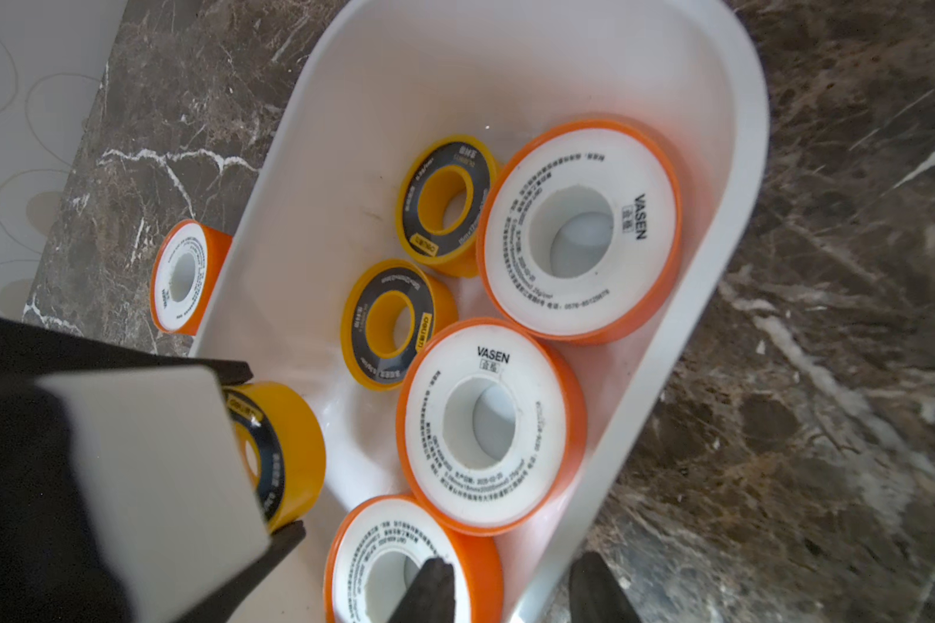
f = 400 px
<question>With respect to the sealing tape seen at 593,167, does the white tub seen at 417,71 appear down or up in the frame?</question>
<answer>up</answer>
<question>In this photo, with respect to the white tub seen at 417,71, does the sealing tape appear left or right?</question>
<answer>right</answer>
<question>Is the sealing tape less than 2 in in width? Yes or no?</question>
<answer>no</answer>
